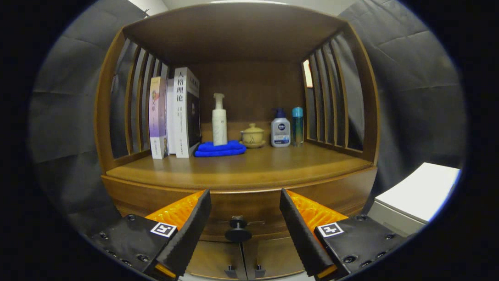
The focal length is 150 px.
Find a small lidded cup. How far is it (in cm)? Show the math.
Location: (253, 135)
Endpoints: (241, 136), (264, 135)
Size in pixels = sqrt((264 - 241)^2 + (136 - 135)^2) = 23 px
True size ≈ 7.2 cm
Distance = focal length * true size / size in pixels = 150 * 7.2 / 23 = 47.0 cm
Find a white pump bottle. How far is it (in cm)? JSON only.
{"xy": [219, 122], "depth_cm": 43.2}
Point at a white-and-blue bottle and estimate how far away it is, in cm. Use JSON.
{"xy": [280, 130], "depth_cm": 46.3}
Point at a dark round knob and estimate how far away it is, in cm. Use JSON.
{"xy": [238, 230], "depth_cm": 15.7}
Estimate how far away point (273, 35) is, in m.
0.333
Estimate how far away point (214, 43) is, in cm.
36.5
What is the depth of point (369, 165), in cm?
22.0
